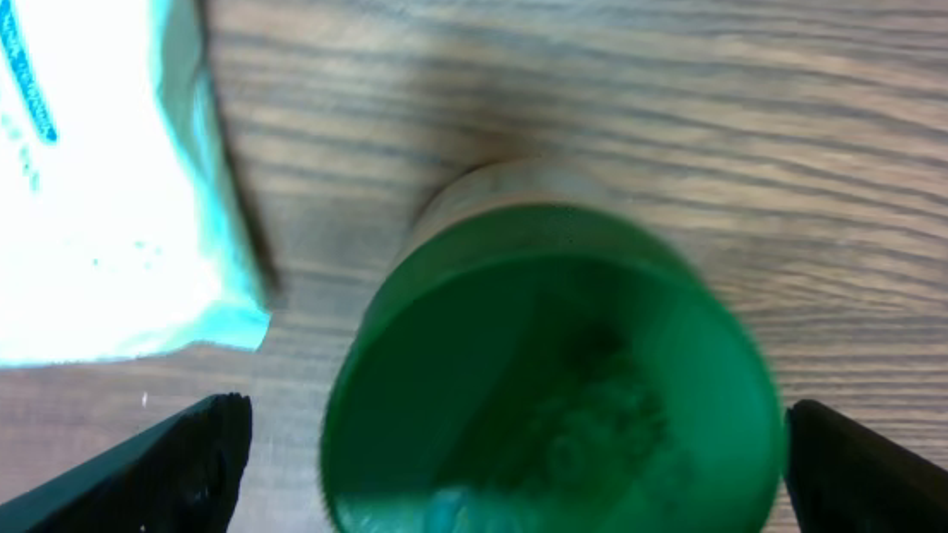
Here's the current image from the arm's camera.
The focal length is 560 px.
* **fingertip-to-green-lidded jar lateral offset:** right by 0.005 metres
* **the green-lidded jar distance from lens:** 0.072 metres
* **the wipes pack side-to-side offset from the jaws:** left by 0.099 metres
